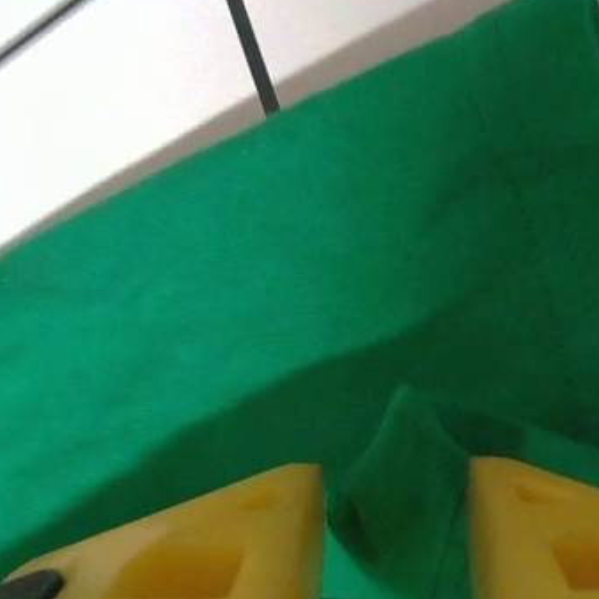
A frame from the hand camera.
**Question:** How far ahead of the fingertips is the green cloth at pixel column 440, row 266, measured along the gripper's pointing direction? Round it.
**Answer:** ~5 centimetres

